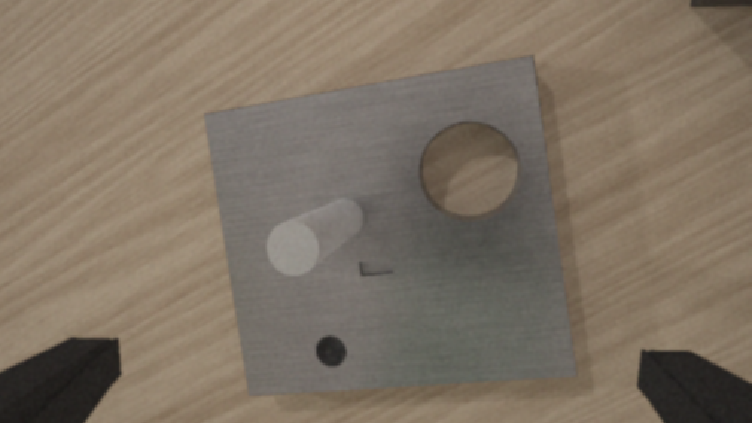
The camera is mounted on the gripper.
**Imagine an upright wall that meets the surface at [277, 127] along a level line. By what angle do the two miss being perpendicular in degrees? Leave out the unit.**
0

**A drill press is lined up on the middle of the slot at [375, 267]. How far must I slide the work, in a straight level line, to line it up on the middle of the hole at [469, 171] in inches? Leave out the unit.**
2

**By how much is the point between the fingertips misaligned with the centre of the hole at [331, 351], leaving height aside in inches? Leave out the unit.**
2

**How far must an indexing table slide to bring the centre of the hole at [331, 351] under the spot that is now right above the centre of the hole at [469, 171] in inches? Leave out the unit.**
3

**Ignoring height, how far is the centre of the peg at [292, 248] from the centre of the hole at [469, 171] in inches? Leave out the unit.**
2

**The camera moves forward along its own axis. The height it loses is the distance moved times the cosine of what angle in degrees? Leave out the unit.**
12

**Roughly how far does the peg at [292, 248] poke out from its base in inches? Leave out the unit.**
2

